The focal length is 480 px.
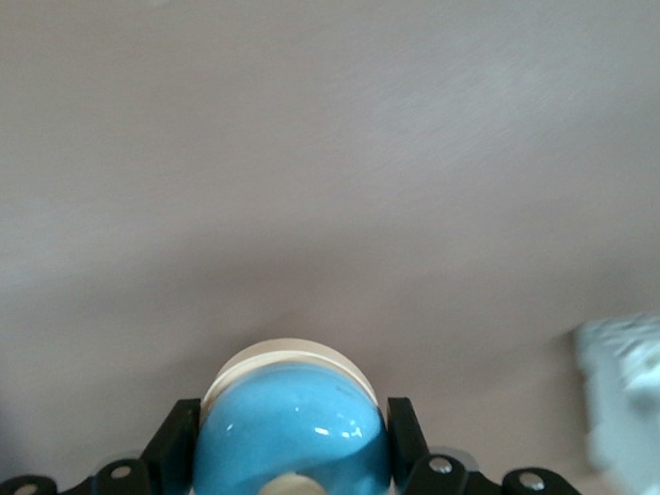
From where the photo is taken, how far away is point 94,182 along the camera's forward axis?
0.242 metres

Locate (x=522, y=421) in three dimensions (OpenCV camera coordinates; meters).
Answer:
(0.102, 0.092, 0.252)

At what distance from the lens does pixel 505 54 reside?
23.0cm

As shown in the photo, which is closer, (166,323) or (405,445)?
(405,445)

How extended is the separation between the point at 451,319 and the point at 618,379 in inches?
3.05

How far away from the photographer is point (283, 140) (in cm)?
23.7

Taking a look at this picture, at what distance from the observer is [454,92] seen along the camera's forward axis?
233 millimetres

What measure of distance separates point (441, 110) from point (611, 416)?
0.166 m

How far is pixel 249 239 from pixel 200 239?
0.084ft

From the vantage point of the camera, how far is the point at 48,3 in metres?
0.231

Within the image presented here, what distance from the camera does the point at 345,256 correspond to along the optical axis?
9.58 inches

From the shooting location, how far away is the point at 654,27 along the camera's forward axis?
0.227 meters

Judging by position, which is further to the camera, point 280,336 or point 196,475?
point 280,336

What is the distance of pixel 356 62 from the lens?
0.232 m

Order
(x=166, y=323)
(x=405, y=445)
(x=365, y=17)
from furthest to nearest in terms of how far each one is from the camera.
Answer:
(x=166, y=323) > (x=365, y=17) > (x=405, y=445)

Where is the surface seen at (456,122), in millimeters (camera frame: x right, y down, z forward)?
(62, -62, 234)

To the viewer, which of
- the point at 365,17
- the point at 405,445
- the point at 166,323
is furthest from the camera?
the point at 166,323

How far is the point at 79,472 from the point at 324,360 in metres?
0.196

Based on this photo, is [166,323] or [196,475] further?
[166,323]

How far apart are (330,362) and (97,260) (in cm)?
15.6

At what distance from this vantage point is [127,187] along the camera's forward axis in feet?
0.793

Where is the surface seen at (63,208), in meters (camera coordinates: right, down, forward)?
(-0.138, -0.020, 0.243)

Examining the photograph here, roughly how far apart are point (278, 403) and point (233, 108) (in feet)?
0.520
